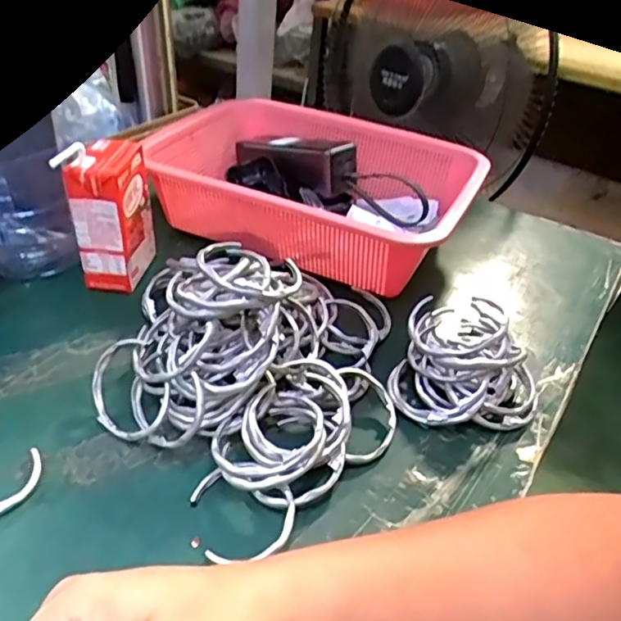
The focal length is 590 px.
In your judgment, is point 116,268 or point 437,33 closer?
point 116,268

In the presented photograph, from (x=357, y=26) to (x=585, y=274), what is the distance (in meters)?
0.51

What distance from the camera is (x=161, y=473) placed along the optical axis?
13.97 inches

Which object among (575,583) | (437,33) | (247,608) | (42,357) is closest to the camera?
(247,608)

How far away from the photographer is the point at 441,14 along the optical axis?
27.14 inches

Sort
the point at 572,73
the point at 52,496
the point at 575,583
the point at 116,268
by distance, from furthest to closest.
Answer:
the point at 572,73 > the point at 116,268 > the point at 52,496 > the point at 575,583

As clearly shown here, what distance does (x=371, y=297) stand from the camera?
49.2 cm

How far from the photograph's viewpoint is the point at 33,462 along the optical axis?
0.35 meters

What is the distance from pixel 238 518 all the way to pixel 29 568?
0.11 m

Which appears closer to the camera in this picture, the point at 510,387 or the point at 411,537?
the point at 411,537

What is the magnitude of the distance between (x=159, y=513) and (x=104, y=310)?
7.93 inches

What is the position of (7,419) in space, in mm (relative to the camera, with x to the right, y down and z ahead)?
(-196, 70, 381)

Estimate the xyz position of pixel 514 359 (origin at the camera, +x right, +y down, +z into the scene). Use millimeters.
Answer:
(139, 33, 403)

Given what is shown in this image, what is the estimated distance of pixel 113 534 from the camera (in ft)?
1.06

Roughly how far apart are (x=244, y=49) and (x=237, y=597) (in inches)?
22.75

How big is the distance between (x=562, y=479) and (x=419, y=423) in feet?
3.44

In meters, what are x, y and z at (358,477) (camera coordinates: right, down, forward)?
(0.030, 0.103, 0.364)

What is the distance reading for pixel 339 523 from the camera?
340mm

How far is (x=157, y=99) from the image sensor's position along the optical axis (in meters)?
0.68

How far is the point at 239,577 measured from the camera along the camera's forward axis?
21.7 cm

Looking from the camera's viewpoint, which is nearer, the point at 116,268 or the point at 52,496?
the point at 52,496

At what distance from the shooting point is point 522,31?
67.0 cm

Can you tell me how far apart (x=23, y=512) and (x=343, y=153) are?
0.40m
